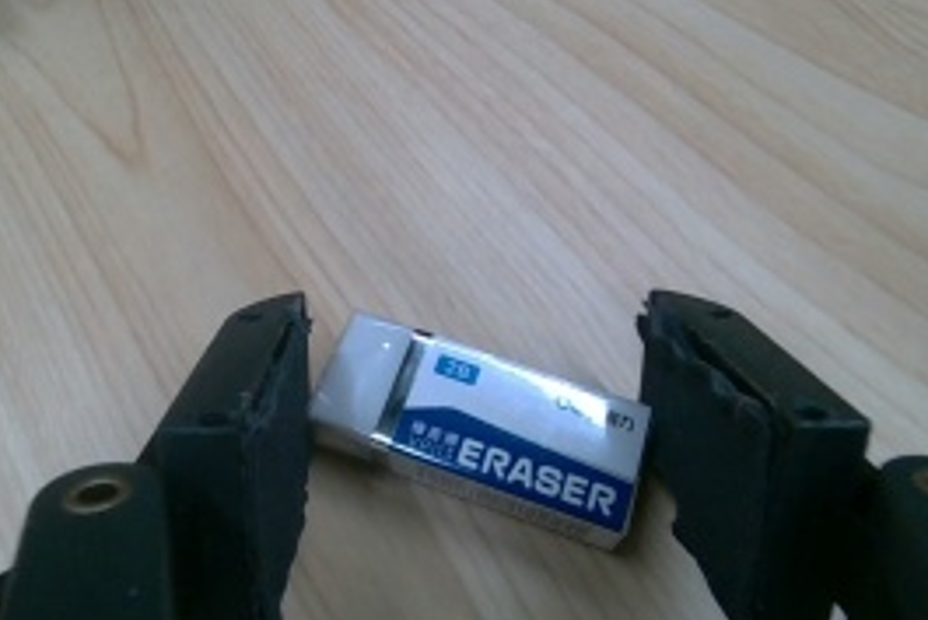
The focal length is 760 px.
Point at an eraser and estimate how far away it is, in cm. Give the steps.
Pixel: (485, 425)
Endpoints: (323, 375), (638, 482)
Apparent size = sqrt((638 - 323)^2 + (482 - 375)^2) = 333 px
Physical size ≈ 3.7 cm
Distance from the camera = focal length * physical size / apparent size = 760 * 3.7 / 333 = 8.4 cm
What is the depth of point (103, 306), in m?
0.12
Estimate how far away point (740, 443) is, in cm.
7.0
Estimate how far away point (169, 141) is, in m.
0.14
